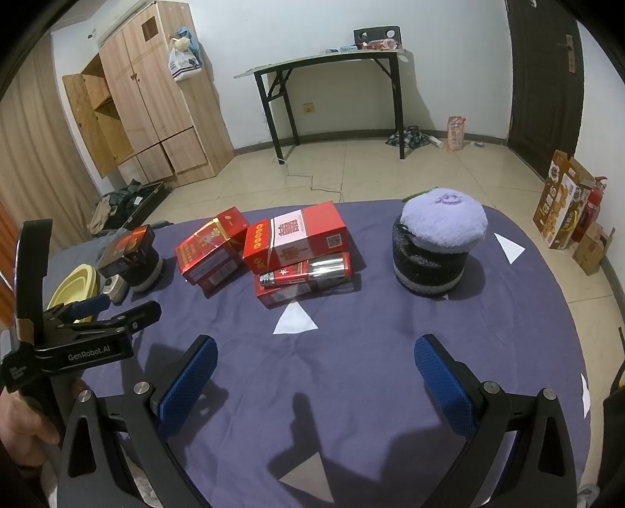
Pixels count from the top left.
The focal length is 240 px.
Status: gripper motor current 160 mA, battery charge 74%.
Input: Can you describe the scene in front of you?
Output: I'm looking at a round-edged table covered with a plain purple-blue cloth, with several red boxes and a fluffy lilac-topped dark object on it. Behind it is a tiled room with a wooden wardrobe on the left, a narrow black-legged table against the white wall, and a dark door on the right. Another gripper, held by a hand, reaches in from the left.
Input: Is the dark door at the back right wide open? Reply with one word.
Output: No
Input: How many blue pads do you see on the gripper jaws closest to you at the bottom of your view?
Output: There are two blue pads.
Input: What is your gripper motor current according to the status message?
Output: My gripper motor current is 160 mA.
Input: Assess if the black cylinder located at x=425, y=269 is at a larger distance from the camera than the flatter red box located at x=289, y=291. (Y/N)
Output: N.
